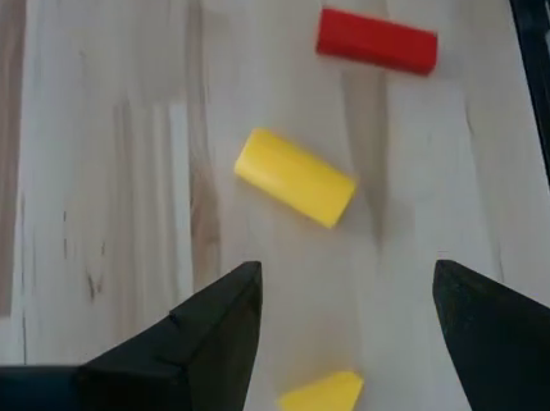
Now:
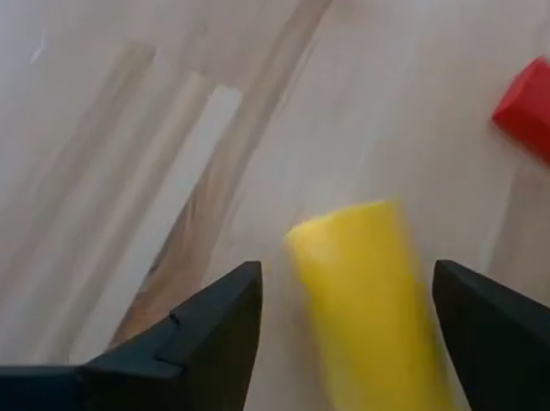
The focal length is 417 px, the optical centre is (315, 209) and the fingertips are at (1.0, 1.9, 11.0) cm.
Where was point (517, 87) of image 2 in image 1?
[319, 29]
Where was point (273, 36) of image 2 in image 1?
[182, 62]
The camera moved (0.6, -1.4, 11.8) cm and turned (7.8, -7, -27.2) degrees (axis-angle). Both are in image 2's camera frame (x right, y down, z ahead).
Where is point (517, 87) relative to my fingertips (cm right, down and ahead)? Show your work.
Same point in image 1: (319, 29)
Lens distortion: small
With the camera's turn undone = (319, 29) rotated by (-7.8, 7, 27.2) degrees = (434, 121)
Disparity in x = 434 - 517 = -83 px
Pixels from centre = 434 - 315 = 119 px
Depth = (focal length × move right - pixels from centre × move ahead) / disparity = (417 × 0.6 - 119 × 11.8) / (-83) = (250.2 - 1404.2) / (-83) = -1154 / (-83) = 13.9 cm
Right of the camera = (x - centre x) × depth / focal length = (517 - 315) × 13.9 / 417 = 6.7 cm
Down from the camera = (y - centre y) × depth / focal length = (87 - 209) × 13.9 / 417 = -4.1 cm
Offset = (right, down, depth) - fingertips = (6.7, -4.1, 13.9) - (1.0, 1.9, 11.0) = (5.7, -6.0, 2.9) cm
Between the fingers? no
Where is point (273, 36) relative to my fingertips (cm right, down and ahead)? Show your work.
Same point in image 1: (182, 62)
Lens distortion: small
With the camera's turn undone = (182, 62) rotated by (-7.8, 7, 27.2) degrees = (302, 94)
Disparity in y = 94 - 36 = 58 px
Pixels from centre = 94 - 209 = -115 px
Depth = (focal length × move down - pixels from centre × move ahead) / disparity = (417 × (-1.4) - (-115) × 11.8) / 58 = (-583.8 - (-1357)) / 58 = 773.2 / 58 = 13.3 cm
Right of the camera = (x - centre x) × depth / focal length = (273 - 315) × 13.3 / 417 = -1.3 cm
Down from the camera = (y - centre y) × depth / focal length = (36 - 209) × 13.3 / 417 = -5.5 cm
Offset = (right, down, depth) - fingertips = (-1.3, -5.5, 13.3) - (1.0, 1.9, 11.0) = (-2.3, -7.4, 2.3) cm
Between the fingers? no
